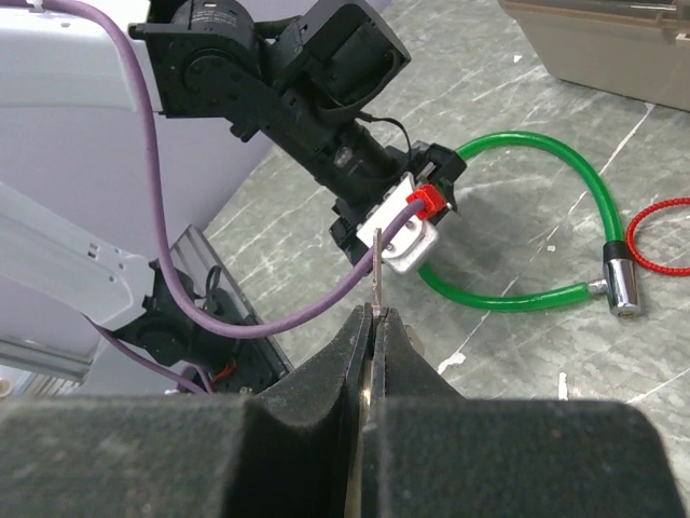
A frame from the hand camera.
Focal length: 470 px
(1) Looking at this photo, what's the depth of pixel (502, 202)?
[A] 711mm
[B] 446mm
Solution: B
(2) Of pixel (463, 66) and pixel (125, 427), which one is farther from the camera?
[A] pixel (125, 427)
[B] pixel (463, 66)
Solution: B
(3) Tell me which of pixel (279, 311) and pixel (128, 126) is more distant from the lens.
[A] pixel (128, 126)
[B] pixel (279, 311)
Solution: A
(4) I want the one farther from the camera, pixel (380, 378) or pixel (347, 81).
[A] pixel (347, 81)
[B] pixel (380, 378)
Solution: A
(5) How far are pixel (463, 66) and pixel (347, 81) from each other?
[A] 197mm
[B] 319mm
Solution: B
